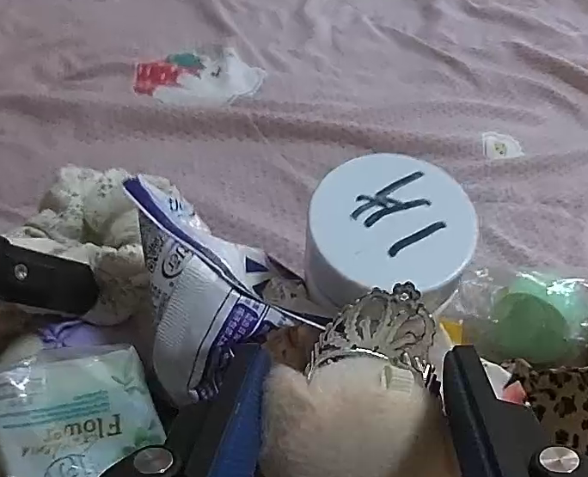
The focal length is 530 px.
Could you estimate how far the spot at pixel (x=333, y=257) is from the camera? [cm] Close to 13.9 cm.
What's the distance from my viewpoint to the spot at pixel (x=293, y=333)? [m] About 0.138 m.
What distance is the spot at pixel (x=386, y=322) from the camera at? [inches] About 5.0 in.
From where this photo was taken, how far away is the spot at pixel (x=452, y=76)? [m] Estimated at 0.393 m.
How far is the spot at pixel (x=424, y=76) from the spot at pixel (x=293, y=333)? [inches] They're about 12.2 in apart.
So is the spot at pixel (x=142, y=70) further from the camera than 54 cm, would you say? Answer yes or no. No.
